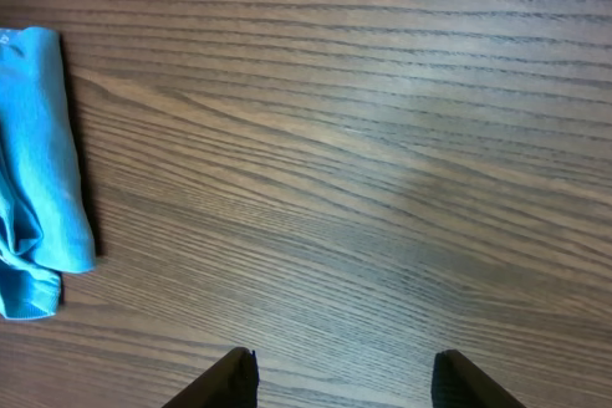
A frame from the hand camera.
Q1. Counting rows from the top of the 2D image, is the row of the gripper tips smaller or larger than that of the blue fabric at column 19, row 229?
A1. The row number is larger for the gripper tips.

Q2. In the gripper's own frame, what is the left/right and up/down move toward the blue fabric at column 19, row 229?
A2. The gripper should go 8.4 inches left and 1.7 inches down.

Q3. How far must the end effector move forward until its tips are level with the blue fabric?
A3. The blue fabric: 6.4 inches.

